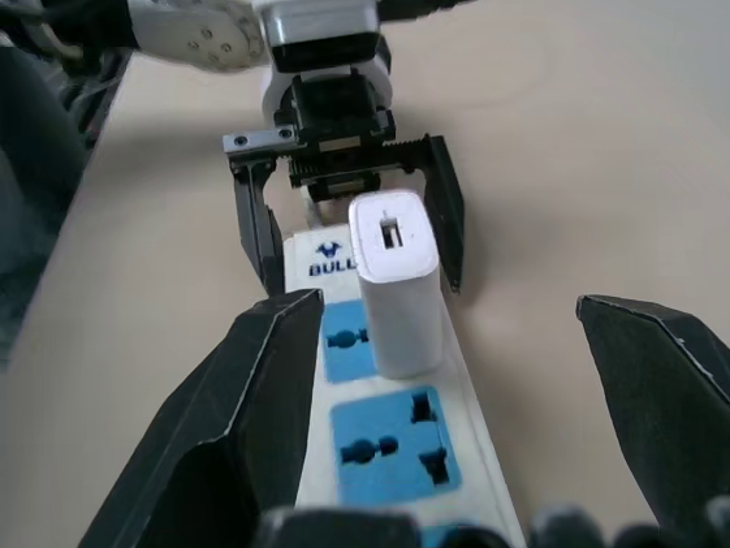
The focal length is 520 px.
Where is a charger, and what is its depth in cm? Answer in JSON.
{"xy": [397, 283], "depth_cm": 13.7}
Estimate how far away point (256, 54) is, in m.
0.27
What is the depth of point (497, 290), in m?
0.23
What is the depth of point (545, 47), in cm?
41.0
